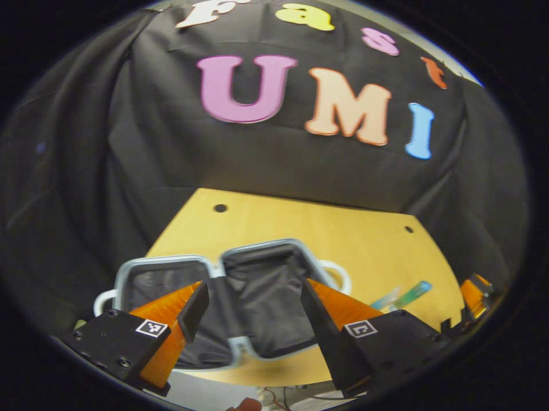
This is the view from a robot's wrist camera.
Q1. For the point at (x=197, y=117) and the point at (x=380, y=226), whose distance to the camera is larger? Reply in plain English.
A1. The point at (x=380, y=226) is the more distant one.

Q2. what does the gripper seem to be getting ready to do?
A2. handle the open case

Q3. Okay, the point at (x=368, y=101) versus the point at (x=283, y=301): which one's closer to the camera? Reply in plain English.
A3. The point at (x=283, y=301).

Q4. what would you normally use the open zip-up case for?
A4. storing or carrying things

Q5. Does the gap between the lens and the point at (x=344, y=106) exceed 0.3 m? Answer yes or no.
A5. Yes.

Q6. Tell me the distance between the camera and the wooden table seen at (x=348, y=234). No need to be exact. Reply in plain English.
A6. 0.62 m.

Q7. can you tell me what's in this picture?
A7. a fisheye view of a gripper over a wooden table with an open case and a green object on it, in front of a black cloth with colourful letters.

